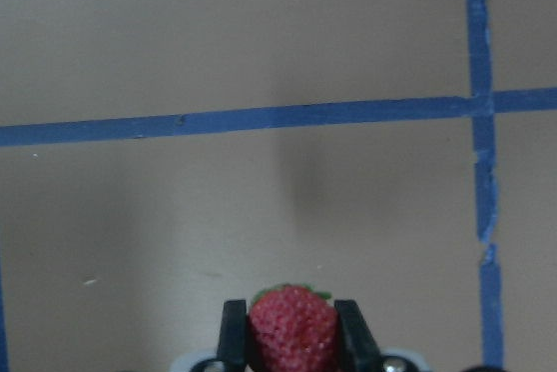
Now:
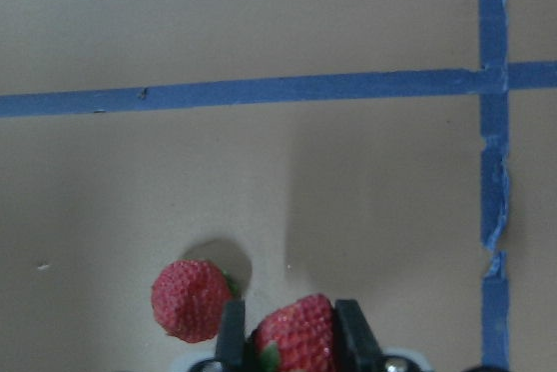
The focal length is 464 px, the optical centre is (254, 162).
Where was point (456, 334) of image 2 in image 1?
[458, 314]
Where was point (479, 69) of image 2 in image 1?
[470, 96]
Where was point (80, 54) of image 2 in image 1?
[117, 85]
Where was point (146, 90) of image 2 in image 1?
[183, 117]
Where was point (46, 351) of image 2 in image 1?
[94, 359]
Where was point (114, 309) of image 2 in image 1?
[159, 315]
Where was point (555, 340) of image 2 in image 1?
[534, 312]
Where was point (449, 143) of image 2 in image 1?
[448, 158]
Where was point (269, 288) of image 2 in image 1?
hidden
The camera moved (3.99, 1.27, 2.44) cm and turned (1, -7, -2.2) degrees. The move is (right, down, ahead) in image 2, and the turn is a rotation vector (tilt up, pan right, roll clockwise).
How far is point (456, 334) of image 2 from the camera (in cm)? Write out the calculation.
Same point in image 1: (458, 314)
Lens distortion: small
Without the rotation = (458, 314) rotated by (-1, 7, 2.2) degrees = (525, 343)
Parallax in x = 525 − 456 = 69 px
Pixels from centre = 525 − 254 = 271 px
Depth = (focal length × move right − pixels from centre × move ahead) ÷ parallax = (464 × 3.99 − 271 × 2.44) ÷ 69 = (1851.36 − 661.24) ÷ 69 = 1190.12 ÷ 69 = 17.2 cm
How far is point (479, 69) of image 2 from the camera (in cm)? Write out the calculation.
Same point in image 1: (470, 96)
Lens distortion: small
Without the rotation = (470, 96) rotated by (-1, 7, 2.2) degrees = (545, 110)
Parallax in x = 545 − 479 = 66 px
Pixels from centre = 545 − 254 = 291 px
Depth = (focal length × move right − pixels from centre × move ahead) ÷ parallax = (464 × 3.99 − 291 × 2.44) ÷ 66 = (1851.36 − 710.04) ÷ 66 = 1141.32 ÷ 66 = 17.3 cm
